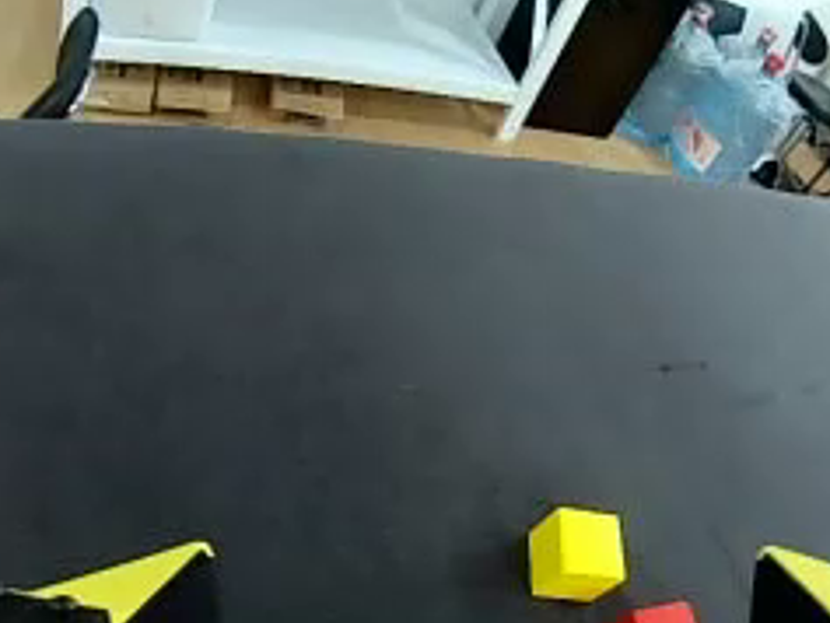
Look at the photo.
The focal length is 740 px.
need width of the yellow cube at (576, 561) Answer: 0.039 m.
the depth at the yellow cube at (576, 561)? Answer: 0.287 m.
